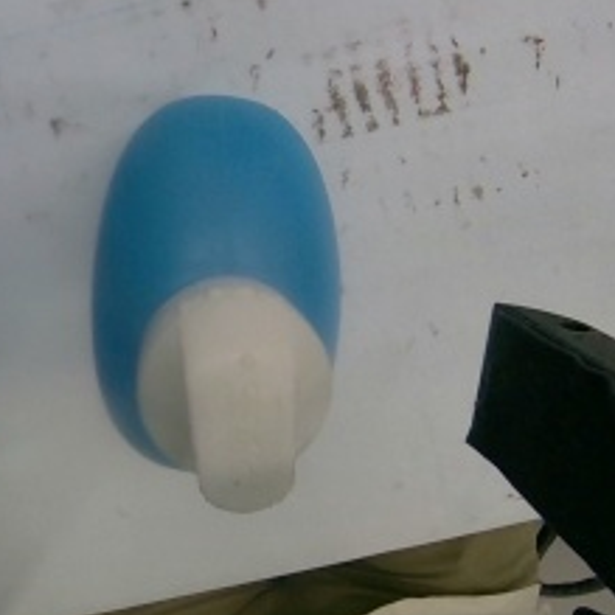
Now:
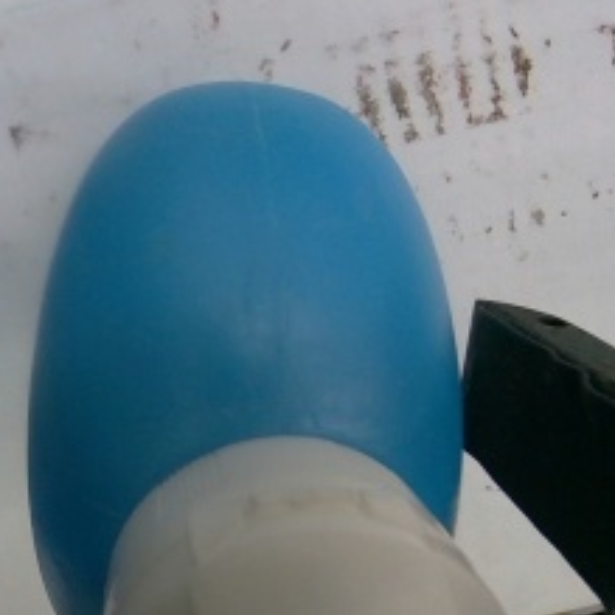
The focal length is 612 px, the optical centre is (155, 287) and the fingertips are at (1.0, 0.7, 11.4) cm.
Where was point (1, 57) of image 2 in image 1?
[44, 64]
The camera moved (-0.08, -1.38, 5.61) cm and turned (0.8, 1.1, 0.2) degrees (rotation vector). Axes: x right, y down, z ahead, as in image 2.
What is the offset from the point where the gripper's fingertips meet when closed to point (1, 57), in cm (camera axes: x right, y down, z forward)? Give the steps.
Same point in image 1: (44, 64)
Lens distortion: small
Without the rotation = (44, 64) rotated by (-0.8, -1.1, -0.2) degrees = (32, 73)
Disparity in x = 32 − 1 = 31 px
Pixels from centre = 32 − 155 = -123 px
Depth = (focal length × move right − pixels from centre × move ahead) / disparity = (612 × (-0.08) − (-123) × 5.61) / 31 = (-48.96 − (-690.03)) / 31 = 641.07 / 31 = 20.7 cm
Right of the camera = (x − centre x) × depth / focal length = (1 − 155) × 20.7 / 612 = -5.2 cm
Down from the camera = (y − centre y) × depth / focal length = (57 − 287) × 20.7 / 612 = -7.8 cm
Offset = (right, down, depth) − fingertips = (-5.2, -7.8, 20.7) − (1.0, 0.7, 11.4) = (-6.2, -8.5, 9.3) cm
Between the fingers? no
